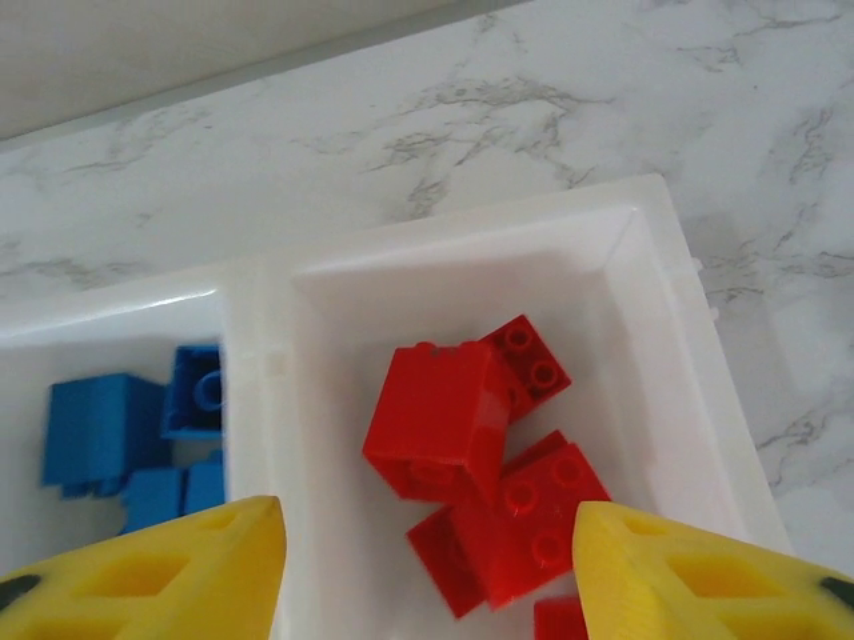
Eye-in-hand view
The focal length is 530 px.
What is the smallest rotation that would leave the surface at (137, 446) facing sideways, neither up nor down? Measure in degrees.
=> 16
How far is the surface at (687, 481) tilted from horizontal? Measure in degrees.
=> 90
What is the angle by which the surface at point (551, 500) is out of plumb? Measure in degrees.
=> 87
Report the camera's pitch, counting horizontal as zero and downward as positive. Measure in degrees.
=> 71
